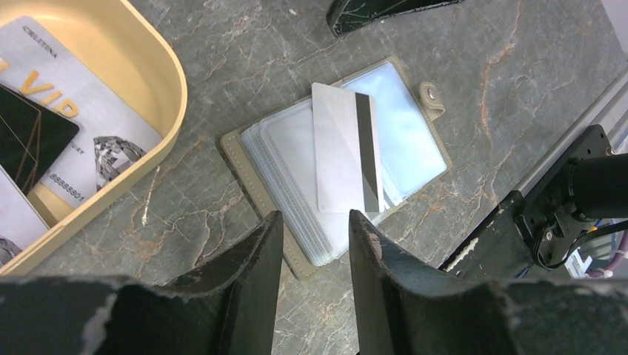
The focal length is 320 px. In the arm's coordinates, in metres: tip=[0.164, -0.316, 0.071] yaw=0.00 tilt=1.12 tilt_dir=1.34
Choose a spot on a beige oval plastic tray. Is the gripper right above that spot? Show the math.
Beige oval plastic tray: pixel (98, 27)
Spot straight below the gripper: (276, 224)
Gap right in the image ≈ -0.102 m
Gap up in the image ≈ 0.100 m
Image right, in the arm's axes = (cos(yaw), sin(yaw)) = (cos(0.00), sin(0.00)) = (1.000, 0.000)
Image up, in the arm's axes = (-sin(yaw), cos(yaw)) = (0.000, 1.000)
Move = gap right × image right + gap up × image up = -0.102 × (1.000, 0.000) + 0.100 × (0.000, 1.000) = (-0.102, 0.100) m
New position = tip + move = (0.164, -0.316) + (-0.102, 0.100) = (0.062, -0.216) m
Distance to move = √((-0.102)² + 0.100²) = 0.143 m
Lined up (within 0.02 m)? 0.143 ≥ 0.02, so no
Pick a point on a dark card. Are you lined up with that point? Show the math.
Dark card: pixel (38, 133)
Spot straight below the gripper: (276, 224)
Gap right in the image ≈ -0.119 m
Gap up in the image ≈ 0.039 m
Image right, in the arm's axes = (cos(yaw), sin(yaw)) = (cos(0.00), sin(0.00)) = (1.000, 0.000)
Image up, in the arm's axes = (-sin(yaw), cos(yaw)) = (0.000, 1.000)
Move = gap right × image right + gap up × image up = -0.119 × (1.000, 0.000) + 0.039 × (0.000, 1.000) = (-0.119, 0.039) m
New position = tip + move = (0.164, -0.316) + (-0.119, 0.039) = (0.045, -0.277) m
Distance to move = √((-0.119)² + 0.039²) = 0.125 m
Lined up (within 0.02 m)? 0.125 ≥ 0.02, so no
